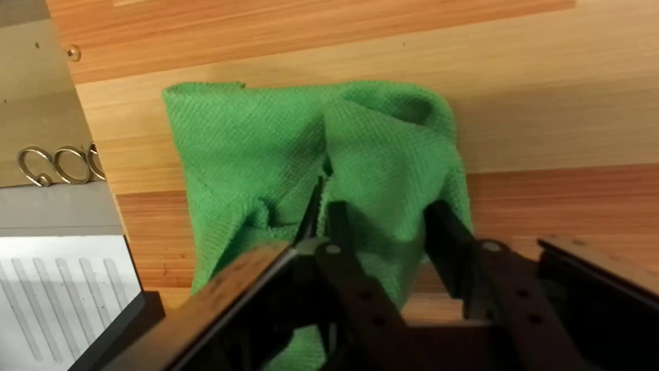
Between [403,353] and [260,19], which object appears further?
[260,19]

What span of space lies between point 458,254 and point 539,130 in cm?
7.7

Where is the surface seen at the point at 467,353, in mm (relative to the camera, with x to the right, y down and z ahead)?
(29, 35, 87)

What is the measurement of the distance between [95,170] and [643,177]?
376 mm

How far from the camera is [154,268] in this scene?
248 millimetres

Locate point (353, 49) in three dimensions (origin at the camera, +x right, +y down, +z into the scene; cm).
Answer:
(1.0, -5.8, 17.8)

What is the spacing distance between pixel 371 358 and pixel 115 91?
0.636ft

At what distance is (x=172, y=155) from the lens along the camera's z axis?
215 mm

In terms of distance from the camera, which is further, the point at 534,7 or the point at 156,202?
the point at 156,202

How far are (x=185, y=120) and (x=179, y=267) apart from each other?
0.340 feet

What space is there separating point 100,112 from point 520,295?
21.0cm

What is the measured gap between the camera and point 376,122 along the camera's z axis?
155 mm

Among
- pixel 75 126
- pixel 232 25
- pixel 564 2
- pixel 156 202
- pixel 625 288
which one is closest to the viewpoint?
pixel 625 288

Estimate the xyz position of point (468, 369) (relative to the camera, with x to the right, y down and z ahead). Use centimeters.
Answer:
(2.7, 3.6, 8.3)

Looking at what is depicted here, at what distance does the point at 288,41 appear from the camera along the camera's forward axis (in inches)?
7.16

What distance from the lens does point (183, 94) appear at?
0.18m

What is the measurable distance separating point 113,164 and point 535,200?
0.699 feet

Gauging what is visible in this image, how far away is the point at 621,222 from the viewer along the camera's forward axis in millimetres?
181

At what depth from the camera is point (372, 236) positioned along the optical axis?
157 millimetres

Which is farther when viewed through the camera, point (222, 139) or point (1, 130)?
point (1, 130)

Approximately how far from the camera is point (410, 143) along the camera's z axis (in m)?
0.15

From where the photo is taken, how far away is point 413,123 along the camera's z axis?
0.17m

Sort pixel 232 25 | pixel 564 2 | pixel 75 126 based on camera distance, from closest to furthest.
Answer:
pixel 564 2
pixel 232 25
pixel 75 126
